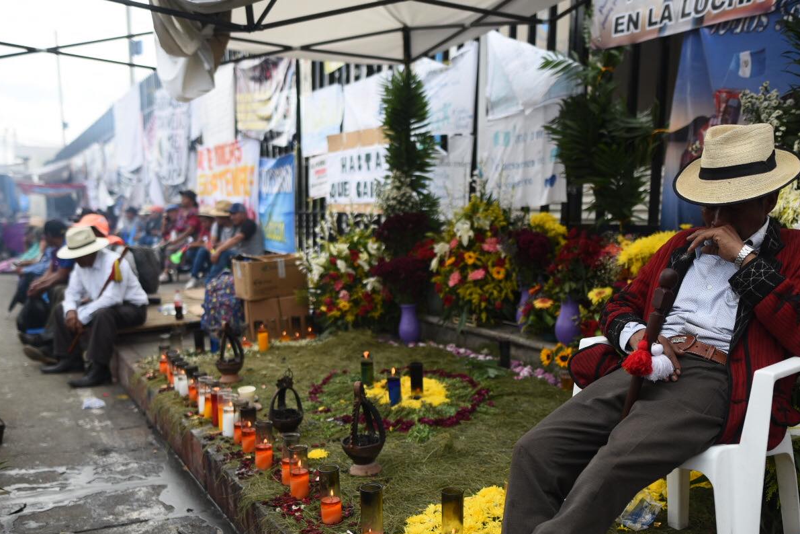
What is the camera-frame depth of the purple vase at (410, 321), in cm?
665.2
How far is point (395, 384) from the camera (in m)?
4.73
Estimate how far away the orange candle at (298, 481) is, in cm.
338.3
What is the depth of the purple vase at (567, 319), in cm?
511.3
